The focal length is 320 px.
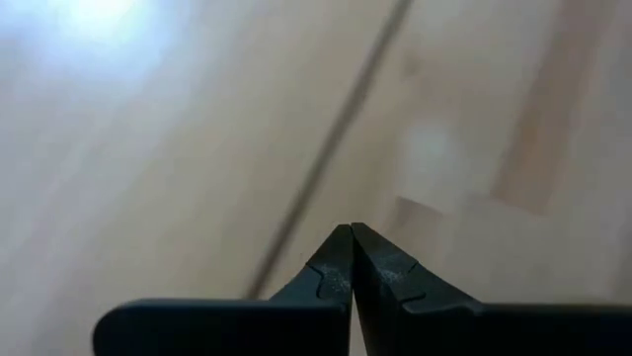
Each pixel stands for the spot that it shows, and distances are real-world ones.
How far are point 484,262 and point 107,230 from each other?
0.271 meters

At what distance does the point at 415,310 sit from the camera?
0.175 ft

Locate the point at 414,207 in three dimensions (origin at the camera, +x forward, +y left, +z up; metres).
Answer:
(0.212, -0.064, -0.017)

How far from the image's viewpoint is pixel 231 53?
0.265m

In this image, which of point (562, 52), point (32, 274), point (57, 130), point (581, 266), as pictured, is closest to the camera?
point (581, 266)

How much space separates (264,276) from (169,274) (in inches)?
2.80

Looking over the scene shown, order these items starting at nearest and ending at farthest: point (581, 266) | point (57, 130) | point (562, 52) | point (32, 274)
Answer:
point (581, 266) < point (562, 52) < point (32, 274) < point (57, 130)

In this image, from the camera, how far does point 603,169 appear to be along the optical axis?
0.653 ft

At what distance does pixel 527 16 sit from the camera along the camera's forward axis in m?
0.232

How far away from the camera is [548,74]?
0.719 feet

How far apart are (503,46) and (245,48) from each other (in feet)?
0.649

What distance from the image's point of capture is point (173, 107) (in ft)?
0.859

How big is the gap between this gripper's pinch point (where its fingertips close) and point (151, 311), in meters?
0.080

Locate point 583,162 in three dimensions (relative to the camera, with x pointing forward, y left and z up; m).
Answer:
(0.202, -0.169, 0.012)

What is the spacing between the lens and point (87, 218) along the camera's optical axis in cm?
25.0

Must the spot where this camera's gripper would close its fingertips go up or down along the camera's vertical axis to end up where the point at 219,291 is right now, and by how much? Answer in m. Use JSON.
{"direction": "down", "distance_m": 0.057}

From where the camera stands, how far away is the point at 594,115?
0.682 ft

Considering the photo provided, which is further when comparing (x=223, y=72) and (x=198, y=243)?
(x=223, y=72)

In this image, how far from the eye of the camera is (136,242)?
23.8cm

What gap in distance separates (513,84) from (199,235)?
0.809 ft

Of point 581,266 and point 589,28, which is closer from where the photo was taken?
point 581,266

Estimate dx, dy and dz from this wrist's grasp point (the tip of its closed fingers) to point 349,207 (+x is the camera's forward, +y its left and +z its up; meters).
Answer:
(0.110, -0.011, 0.001)

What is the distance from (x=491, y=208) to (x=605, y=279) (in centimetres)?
7.2

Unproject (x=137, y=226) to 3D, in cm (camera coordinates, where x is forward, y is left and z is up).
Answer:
(24.1, 13.7, -3.5)

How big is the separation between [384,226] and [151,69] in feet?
0.772

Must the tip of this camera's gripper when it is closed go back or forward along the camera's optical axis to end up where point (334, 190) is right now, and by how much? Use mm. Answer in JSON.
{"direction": "forward", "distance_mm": 114}

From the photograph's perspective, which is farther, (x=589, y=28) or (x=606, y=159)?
(x=589, y=28)
